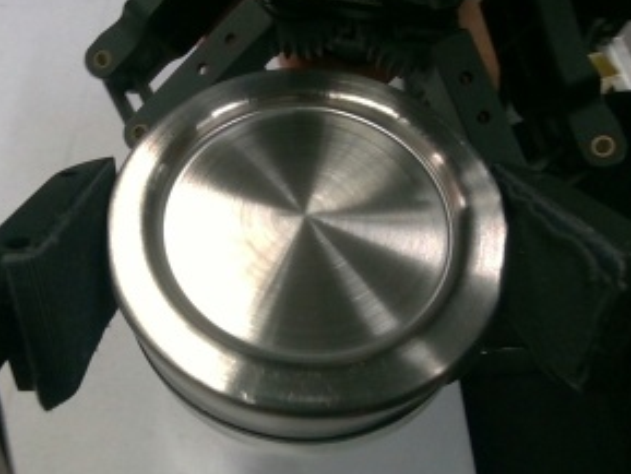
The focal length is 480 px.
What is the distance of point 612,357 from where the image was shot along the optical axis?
3.06 inches

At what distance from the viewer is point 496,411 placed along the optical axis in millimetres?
219

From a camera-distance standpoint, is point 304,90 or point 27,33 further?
point 27,33

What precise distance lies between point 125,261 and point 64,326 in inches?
0.56

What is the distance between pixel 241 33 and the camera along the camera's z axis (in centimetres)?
12.2

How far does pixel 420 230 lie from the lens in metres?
0.086

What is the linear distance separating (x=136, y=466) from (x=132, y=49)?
0.534 ft

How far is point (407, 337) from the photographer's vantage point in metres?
0.077

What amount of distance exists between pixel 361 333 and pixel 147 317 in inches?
1.36

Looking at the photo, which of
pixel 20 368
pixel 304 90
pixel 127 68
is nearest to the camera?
pixel 20 368

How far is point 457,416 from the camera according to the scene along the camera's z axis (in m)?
0.217

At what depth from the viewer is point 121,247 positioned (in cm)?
7.9

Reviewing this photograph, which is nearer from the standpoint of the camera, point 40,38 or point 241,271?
point 241,271

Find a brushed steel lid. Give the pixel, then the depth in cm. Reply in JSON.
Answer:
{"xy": [304, 223], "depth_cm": 8.5}

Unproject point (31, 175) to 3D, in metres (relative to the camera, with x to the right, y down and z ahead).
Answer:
(-0.157, -0.034, 0.247)

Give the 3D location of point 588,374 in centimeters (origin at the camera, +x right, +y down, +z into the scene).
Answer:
(4.3, 2.2, 7.9)

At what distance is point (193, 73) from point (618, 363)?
0.112 meters

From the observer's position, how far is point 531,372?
22.9cm
